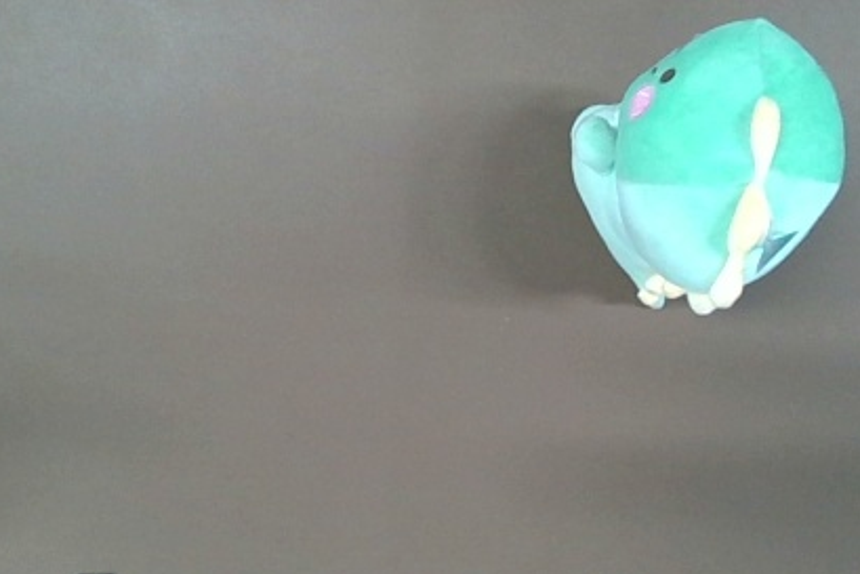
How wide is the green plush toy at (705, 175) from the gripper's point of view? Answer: 0.107 m or so.
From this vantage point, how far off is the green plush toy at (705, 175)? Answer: 0.357 m or so.
